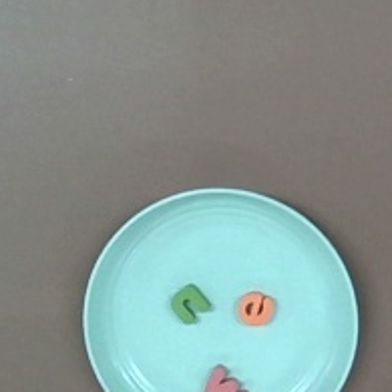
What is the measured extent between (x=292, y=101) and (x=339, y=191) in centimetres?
7.4

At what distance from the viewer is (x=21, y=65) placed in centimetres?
59.0

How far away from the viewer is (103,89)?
1.912 feet

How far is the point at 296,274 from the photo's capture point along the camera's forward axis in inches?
22.34

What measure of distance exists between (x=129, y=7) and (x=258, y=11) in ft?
0.303

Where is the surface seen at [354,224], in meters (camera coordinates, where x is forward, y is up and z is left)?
(0.564, -0.021, -0.117)

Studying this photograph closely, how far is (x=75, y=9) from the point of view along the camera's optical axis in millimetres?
580

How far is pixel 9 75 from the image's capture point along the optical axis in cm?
59.3

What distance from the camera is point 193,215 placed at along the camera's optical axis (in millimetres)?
572

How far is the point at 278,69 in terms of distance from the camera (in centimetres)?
56.2

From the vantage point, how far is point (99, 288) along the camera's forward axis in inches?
22.74

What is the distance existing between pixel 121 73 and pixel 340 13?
0.164 meters

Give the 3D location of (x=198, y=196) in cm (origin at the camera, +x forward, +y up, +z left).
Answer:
(55.9, 0.0, -0.3)
